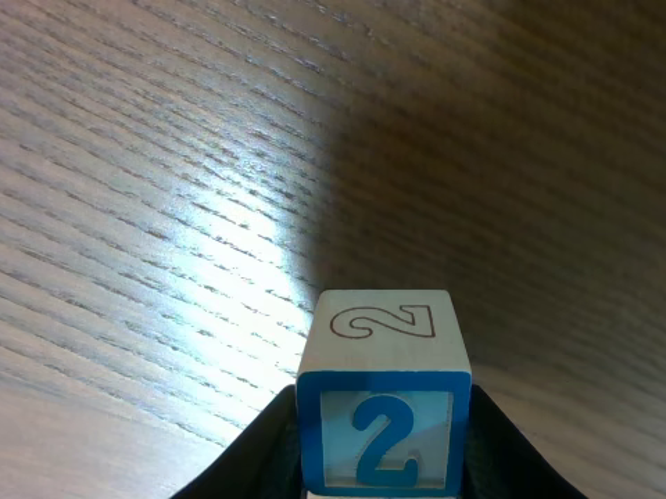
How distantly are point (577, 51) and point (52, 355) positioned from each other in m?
0.140

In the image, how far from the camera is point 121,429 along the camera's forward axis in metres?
0.127

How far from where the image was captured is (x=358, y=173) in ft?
0.311

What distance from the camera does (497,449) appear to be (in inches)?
2.53

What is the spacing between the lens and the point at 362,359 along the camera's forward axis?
7.8 cm

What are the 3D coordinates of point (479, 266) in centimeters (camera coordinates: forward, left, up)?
(9.9, -3.3, -0.4)

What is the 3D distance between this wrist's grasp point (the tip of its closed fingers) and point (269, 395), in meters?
0.034

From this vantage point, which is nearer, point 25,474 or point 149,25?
point 149,25

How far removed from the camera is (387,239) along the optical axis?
9.9 centimetres

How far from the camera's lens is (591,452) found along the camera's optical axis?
4.51 inches

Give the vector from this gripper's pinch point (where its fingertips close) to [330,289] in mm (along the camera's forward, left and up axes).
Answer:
(10, 9, 25)

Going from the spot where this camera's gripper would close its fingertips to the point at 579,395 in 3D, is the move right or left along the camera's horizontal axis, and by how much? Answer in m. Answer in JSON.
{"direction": "right", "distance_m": 0.054}

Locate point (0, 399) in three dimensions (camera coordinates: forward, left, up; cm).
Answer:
(12.8, 8.8, -4.0)

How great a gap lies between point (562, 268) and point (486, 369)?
0.031m

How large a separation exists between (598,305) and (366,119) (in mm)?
68

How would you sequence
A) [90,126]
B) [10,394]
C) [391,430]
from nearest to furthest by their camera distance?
[391,430] < [90,126] < [10,394]

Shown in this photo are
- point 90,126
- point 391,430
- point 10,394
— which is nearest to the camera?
point 391,430

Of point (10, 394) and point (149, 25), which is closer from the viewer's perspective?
point (149, 25)

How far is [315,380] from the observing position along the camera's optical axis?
77 mm

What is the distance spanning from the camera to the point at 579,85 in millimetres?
83

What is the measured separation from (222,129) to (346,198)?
0.029 m

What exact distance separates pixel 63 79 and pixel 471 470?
0.352 feet

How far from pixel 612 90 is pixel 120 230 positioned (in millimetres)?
108

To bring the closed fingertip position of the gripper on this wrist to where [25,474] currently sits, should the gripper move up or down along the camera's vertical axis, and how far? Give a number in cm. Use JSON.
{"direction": "down", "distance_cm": 3.1}

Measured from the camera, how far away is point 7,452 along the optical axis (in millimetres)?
135

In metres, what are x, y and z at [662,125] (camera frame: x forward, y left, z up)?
(0.084, -0.066, 0.025)

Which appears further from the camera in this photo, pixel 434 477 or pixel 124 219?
pixel 124 219
